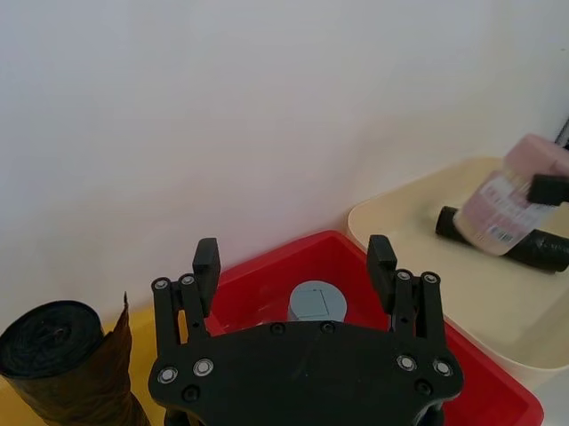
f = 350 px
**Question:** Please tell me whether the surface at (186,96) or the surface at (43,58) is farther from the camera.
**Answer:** surface at (186,96)

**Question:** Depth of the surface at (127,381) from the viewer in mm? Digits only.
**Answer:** 206

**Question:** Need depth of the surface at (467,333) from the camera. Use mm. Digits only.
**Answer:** 299

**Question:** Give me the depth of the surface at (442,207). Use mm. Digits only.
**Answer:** 557

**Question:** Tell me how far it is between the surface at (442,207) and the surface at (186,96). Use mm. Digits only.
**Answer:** 454

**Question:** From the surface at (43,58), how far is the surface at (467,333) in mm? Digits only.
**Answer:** 359

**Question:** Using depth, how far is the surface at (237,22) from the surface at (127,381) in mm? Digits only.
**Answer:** 239

